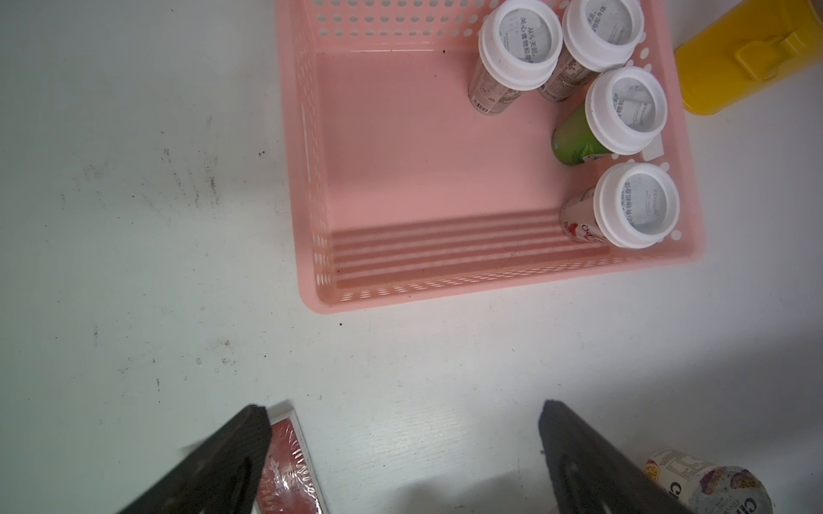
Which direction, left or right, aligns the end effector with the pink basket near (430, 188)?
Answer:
right
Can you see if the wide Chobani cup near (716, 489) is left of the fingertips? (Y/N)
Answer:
N
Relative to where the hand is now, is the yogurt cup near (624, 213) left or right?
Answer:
right
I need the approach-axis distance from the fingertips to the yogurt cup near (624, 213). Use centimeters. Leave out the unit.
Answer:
17.2
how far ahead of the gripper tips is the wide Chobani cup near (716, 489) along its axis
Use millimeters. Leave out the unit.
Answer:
79
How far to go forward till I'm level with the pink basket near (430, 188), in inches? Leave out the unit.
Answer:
9.3
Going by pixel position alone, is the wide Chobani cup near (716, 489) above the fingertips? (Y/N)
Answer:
N
